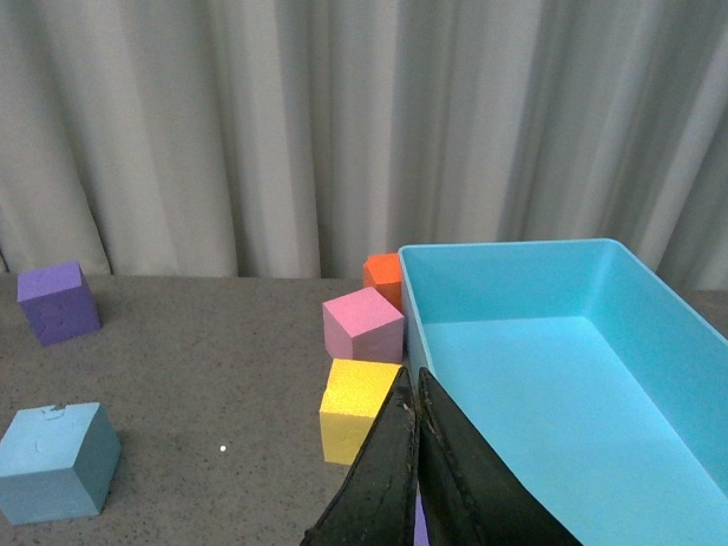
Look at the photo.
camera depth of the turquoise bin seen at (x=622, y=270) (m) = 0.492
the spot at pixel (x=290, y=353) vs the spot at pixel (x=353, y=382) nearer camera = spot at pixel (x=353, y=382)
true distance the turquoise bin seen at (x=622, y=270) to the spot at pixel (x=469, y=32) (m) = 0.307
range to the spot at pixel (x=469, y=32) (m) = 0.515
the spot at pixel (x=353, y=382) / the spot at pixel (x=191, y=484) distance (m) = 0.151
